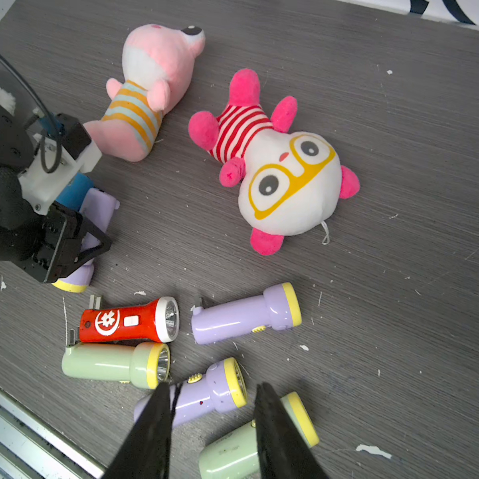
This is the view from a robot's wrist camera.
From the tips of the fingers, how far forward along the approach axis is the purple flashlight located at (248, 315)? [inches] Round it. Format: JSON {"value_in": 6}
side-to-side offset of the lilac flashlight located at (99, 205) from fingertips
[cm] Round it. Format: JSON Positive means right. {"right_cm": -16}
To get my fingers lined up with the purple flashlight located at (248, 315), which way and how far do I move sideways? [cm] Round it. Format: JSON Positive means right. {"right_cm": 3}
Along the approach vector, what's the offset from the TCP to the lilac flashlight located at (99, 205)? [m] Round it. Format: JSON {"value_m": 0.26}
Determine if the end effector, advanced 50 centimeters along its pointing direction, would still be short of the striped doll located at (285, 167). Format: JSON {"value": false}
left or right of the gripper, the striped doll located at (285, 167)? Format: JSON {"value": "right"}
